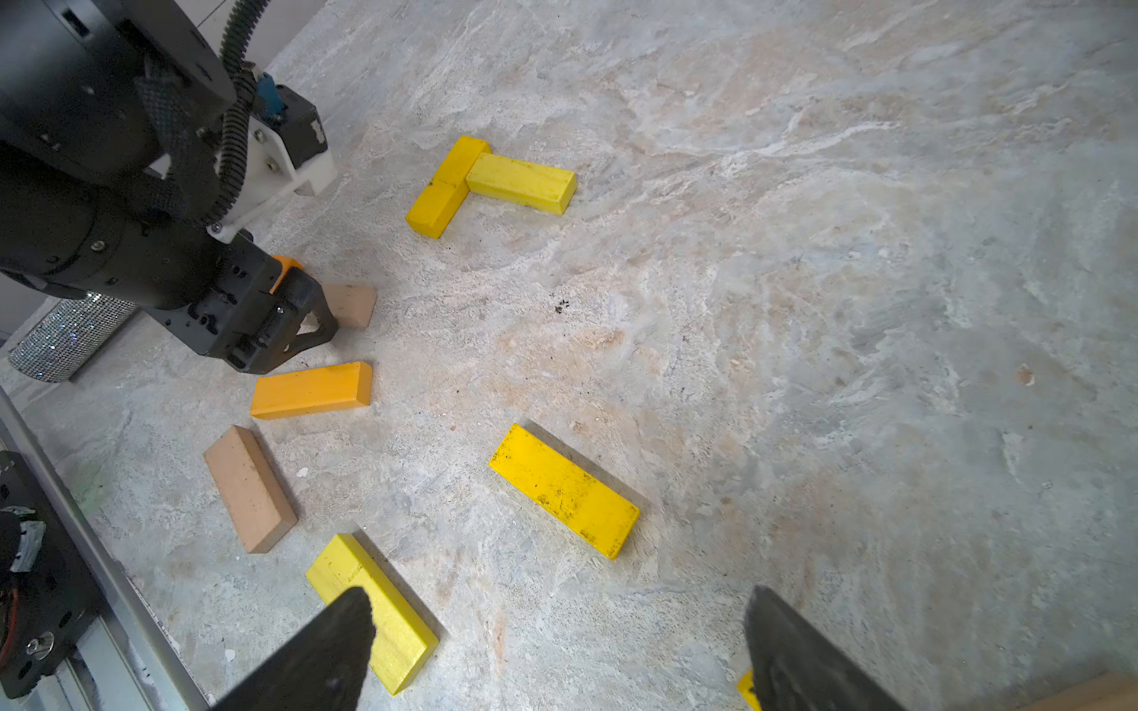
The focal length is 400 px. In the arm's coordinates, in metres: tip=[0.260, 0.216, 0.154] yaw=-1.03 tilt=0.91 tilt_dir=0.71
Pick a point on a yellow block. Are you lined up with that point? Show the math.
Yellow block: pixel (551, 480)
Spot straight below the gripper: (608, 586)
Gap right in the image: about -0.029 m
Gap up in the image: about 0.054 m
Image right, in the arm's axes = (cos(yaw), sin(yaw)) = (cos(-1.03), sin(-1.03)) = (0.515, -0.857)
Image up, in the arm's axes = (-sin(yaw), cos(yaw)) = (0.857, 0.515)
Move = gap right * image right + gap up * image up = -0.029 * (0.515, -0.857) + 0.054 * (0.857, 0.515) = (0.031, 0.053) m
Goal = tip + move = (0.260, 0.216) + (0.031, 0.053) = (0.291, 0.269) m
Length of the move = sqrt(0.031^2 + 0.053^2) = 0.061 m
Lined up (within 0.02 m)? 0.061 >= 0.02, so no
